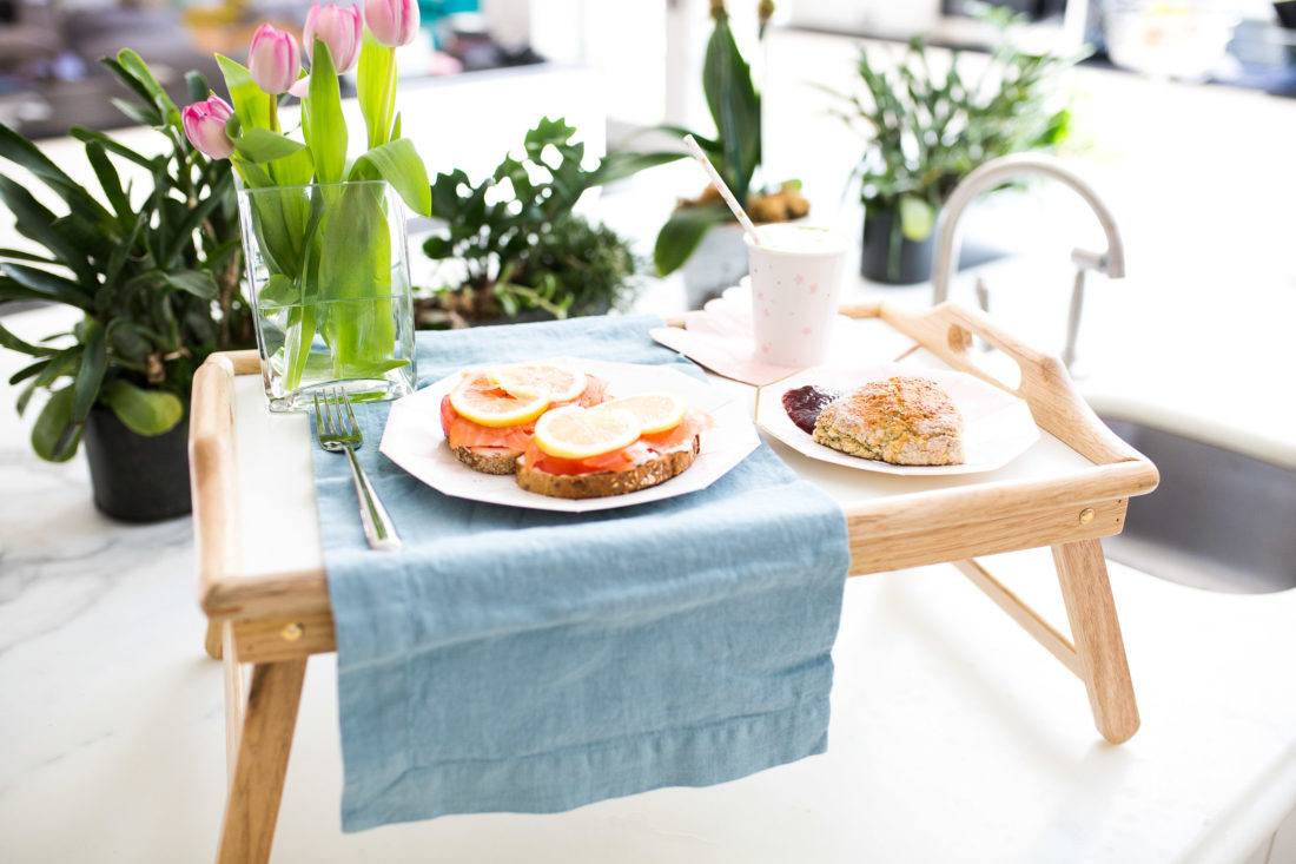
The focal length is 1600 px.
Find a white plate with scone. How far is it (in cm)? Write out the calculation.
Location: (901, 421)
Edge pixels: (759, 408), (1038, 430)
Size in the image = sqrt((1038 - 759)^2 + (430 - 408)^2) = 280 px
Physical size: about 16.4 cm
Depth = focal length * physical size / size in the image = 1600 * 16.4 / 280 = 93.7 cm
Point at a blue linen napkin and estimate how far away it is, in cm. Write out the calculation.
Location: (572, 624)
Edge pixels: (338, 644), (840, 601)
Size in the image = sqrt((840 - 338)^2 + (644 - 601)^2) = 504 px
Physical size: about 26.1 cm
Depth = focal length * physical size / size in the image = 1600 * 26.1 / 504 = 82.9 cm
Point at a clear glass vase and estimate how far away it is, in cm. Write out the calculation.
Location: (329, 289)
Edge pixels: (311, 185), (352, 398)
Size in the image = sqrt((352 - 311)^2 + (398 - 185)^2) = 217 px
Physical size: about 13.0 cm
Depth = focal length * physical size / size in the image = 1600 * 13.0 / 217 = 95.9 cm
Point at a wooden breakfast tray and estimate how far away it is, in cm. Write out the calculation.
Location: (870, 505)
Edge pixels: (203, 608), (1155, 486)
Size in the image = sqrt((1155 - 203)^2 + (608 - 486)^2) = 960 px
Physical size: about 52.9 cm
Depth = focal length * physical size / size in the image = 1600 * 52.9 / 960 = 88.2 cm
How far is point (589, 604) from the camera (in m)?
0.795
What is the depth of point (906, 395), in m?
0.937
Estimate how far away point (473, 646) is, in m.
0.798
